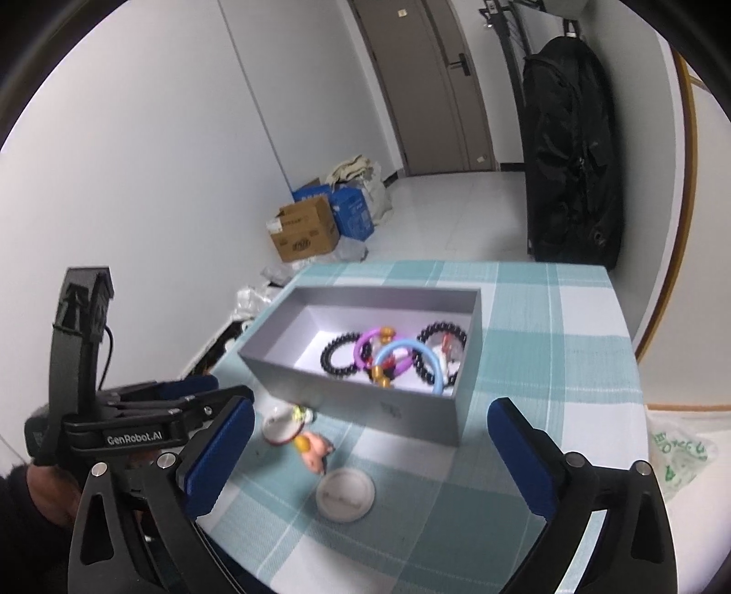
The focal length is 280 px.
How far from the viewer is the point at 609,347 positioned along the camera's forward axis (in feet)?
0.588

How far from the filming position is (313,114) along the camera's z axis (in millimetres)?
1367

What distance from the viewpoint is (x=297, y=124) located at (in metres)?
1.277

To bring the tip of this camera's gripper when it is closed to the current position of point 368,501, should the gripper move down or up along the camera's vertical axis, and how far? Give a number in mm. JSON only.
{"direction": "down", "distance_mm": 84}

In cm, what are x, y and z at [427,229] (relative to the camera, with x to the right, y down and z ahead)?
(29.5, -46.2, 142.0)

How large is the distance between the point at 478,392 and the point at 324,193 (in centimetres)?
127.6

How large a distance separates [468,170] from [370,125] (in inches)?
36.61

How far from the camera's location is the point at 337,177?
138.6 centimetres

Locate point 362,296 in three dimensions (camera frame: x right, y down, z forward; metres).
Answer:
(-0.008, -0.019, 0.251)

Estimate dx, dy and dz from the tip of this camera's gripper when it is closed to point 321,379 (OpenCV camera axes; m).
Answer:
(-0.034, 0.004, 0.048)

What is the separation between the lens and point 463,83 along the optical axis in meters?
1.578

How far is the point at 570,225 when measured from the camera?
0.347 meters

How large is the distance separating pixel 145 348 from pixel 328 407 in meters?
0.978

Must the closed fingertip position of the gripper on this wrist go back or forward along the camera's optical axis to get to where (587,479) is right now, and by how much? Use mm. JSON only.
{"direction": "back", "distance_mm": 80}

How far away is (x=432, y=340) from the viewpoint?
0.753 feet

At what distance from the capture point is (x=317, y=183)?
4.831ft

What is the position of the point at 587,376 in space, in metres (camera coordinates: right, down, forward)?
(0.170, 0.047, 0.171)

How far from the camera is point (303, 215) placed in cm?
110.8

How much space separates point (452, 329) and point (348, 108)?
2117 millimetres

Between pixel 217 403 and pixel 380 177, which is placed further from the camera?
pixel 380 177

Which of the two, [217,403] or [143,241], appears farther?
[143,241]

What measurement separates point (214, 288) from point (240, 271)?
0.149 meters

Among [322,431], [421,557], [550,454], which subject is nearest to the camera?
[550,454]

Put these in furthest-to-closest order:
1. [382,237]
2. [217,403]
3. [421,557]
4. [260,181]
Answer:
1. [382,237]
2. [260,181]
3. [217,403]
4. [421,557]

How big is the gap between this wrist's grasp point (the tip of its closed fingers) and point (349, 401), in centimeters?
5.9

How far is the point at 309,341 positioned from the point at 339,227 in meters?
1.153

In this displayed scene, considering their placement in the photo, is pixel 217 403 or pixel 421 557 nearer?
pixel 421 557
